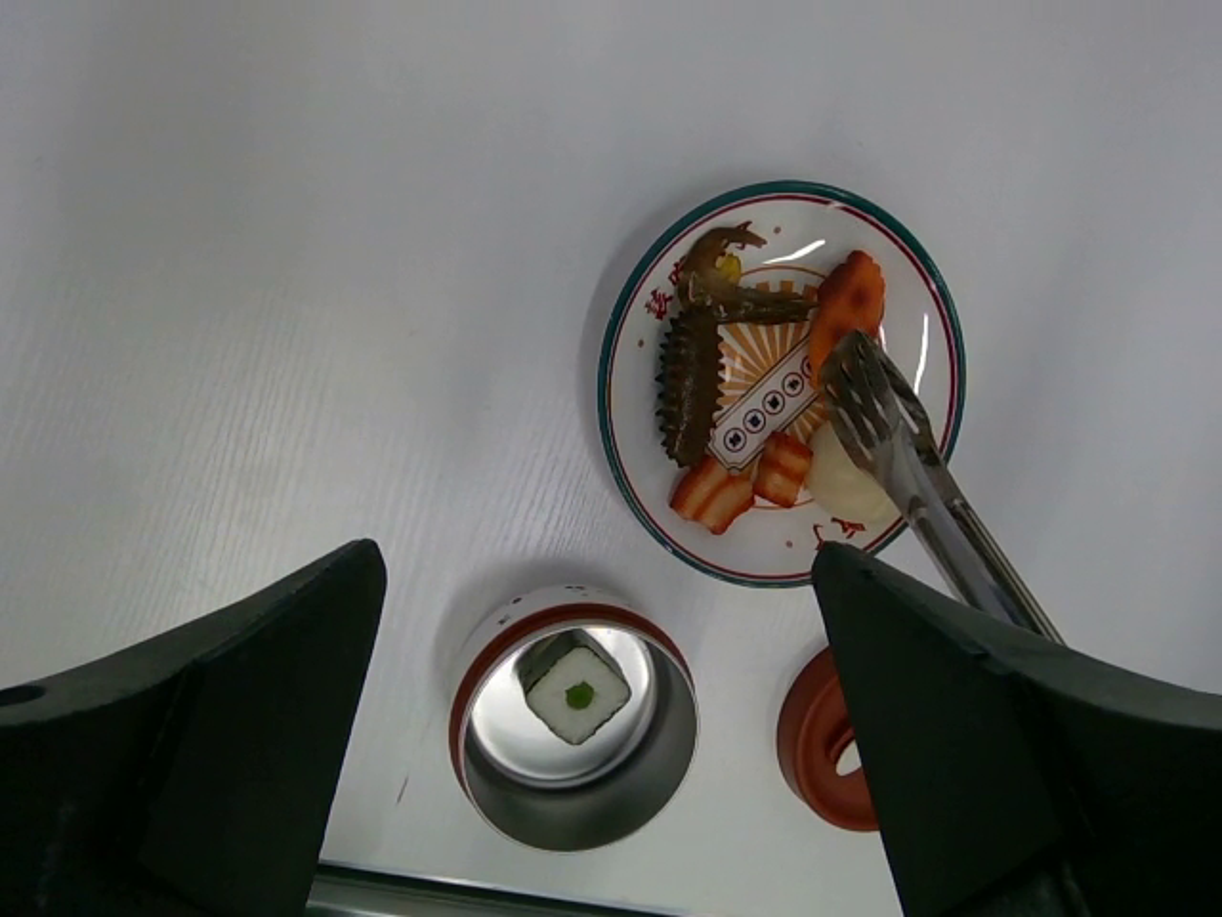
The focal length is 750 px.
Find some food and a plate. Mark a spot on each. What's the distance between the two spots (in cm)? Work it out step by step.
Food: at (575, 686), depth ≈ 35.2 cm
Plate: at (812, 224), depth ≈ 36.5 cm
Offset in the image plane ≈ 25.1 cm
Depth offset = 36.5 − 35.2 = 1.3 cm
Distance = √(offset in the image plane² + depth offset²) = √(25.1² + 1.3²) = 25.1 cm
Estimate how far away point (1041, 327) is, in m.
0.425
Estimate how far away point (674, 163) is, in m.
0.357
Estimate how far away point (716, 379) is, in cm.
35.7
